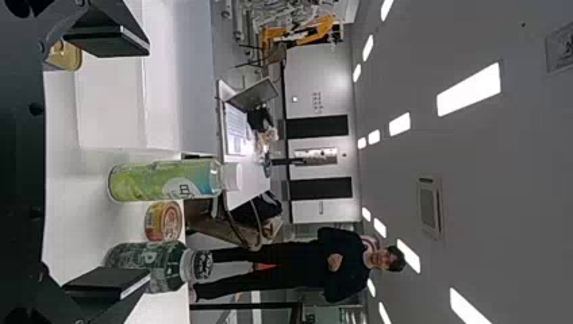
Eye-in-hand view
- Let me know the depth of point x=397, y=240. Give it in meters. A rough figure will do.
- Approximately 5.88 m.
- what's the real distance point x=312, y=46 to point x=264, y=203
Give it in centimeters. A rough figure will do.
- It comes to 678 cm.
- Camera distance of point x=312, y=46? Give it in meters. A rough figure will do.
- The depth is 7.99 m.
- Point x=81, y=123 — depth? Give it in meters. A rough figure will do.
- I'd say 0.35 m.
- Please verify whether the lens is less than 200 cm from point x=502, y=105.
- no
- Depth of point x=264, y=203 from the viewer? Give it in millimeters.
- It's 2209 mm away.
